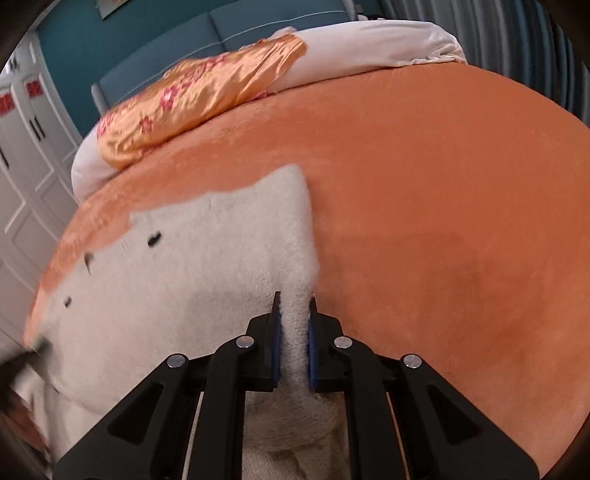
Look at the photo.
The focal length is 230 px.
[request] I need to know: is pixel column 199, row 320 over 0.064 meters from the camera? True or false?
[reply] True
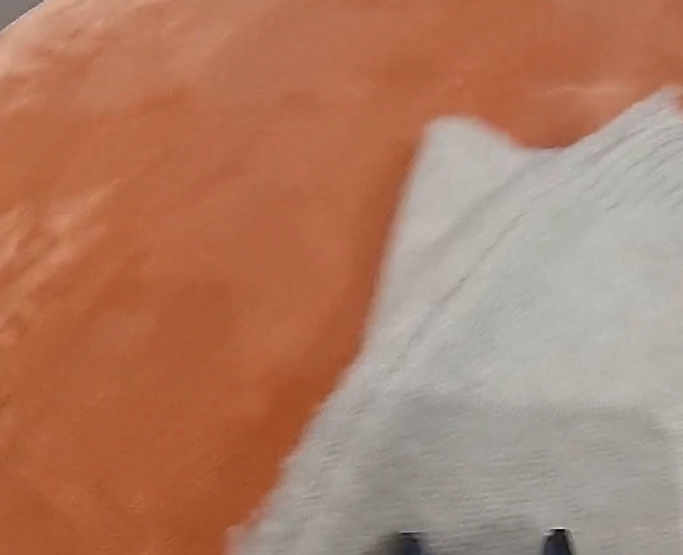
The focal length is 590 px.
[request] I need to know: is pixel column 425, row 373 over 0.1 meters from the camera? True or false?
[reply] True
